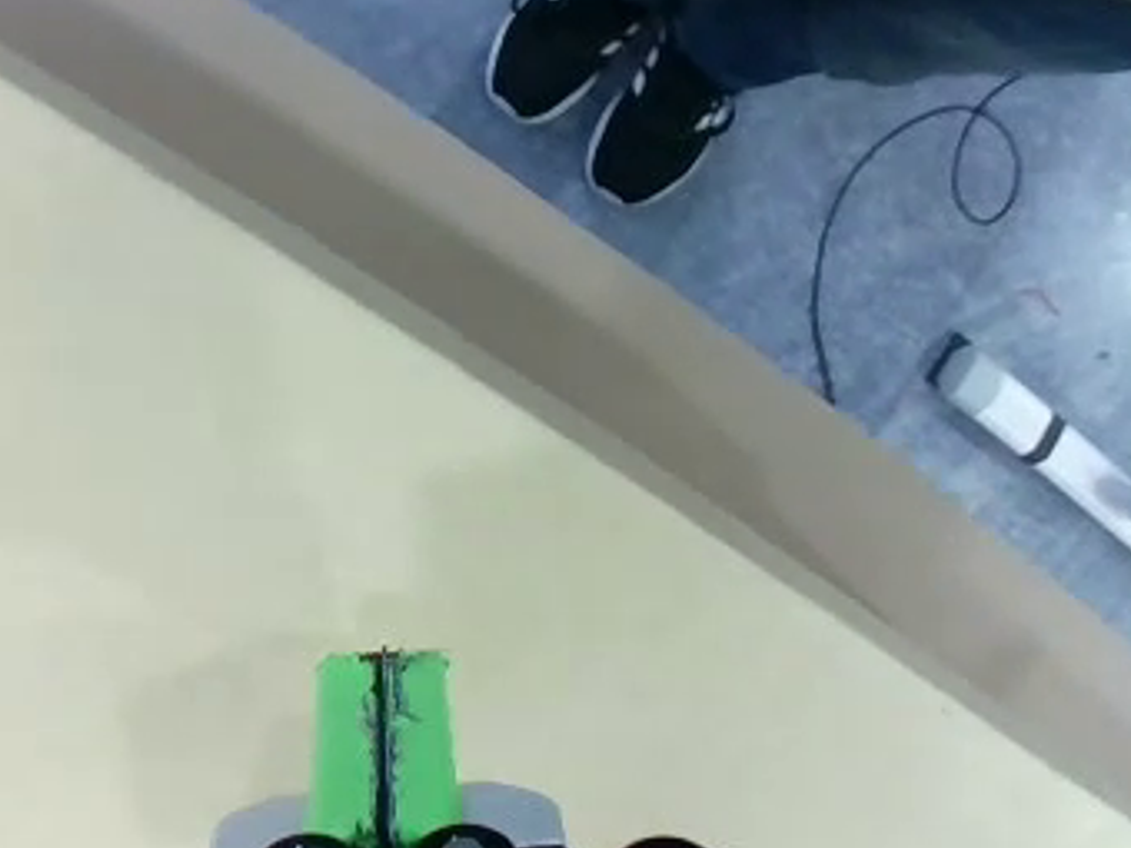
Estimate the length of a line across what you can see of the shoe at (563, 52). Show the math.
True span ~ 10.2 cm
Endpoints: (514, 14), (598, 79)
Span in the image = sqrt((598 - 514)**2 + (79 - 14)**2) = 106 px
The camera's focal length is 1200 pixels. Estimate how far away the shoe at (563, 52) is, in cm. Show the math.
Distance from the camera = focal length * true span / span in the image = 1200 * 10.2 / 106 = 115.5 cm
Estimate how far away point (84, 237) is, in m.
0.161
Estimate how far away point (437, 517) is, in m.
0.168
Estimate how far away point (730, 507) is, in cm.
29.5
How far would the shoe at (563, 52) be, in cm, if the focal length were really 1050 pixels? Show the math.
Distance from the camera = focal length * true span / span in the image = 1050 * 10.2 / 106 = 101.0 cm
